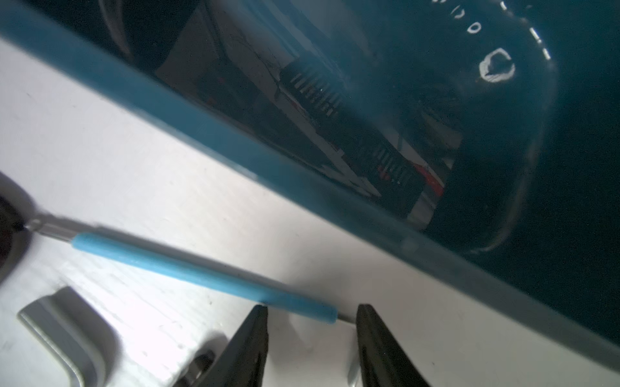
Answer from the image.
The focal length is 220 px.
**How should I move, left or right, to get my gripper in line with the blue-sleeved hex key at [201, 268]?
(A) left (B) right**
(A) left

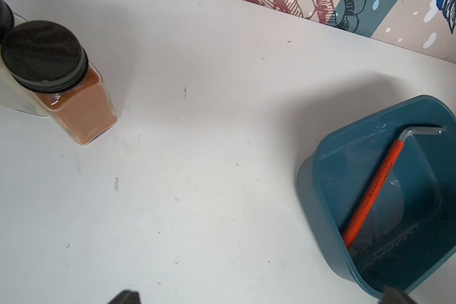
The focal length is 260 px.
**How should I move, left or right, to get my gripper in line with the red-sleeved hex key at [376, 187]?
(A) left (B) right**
(B) right

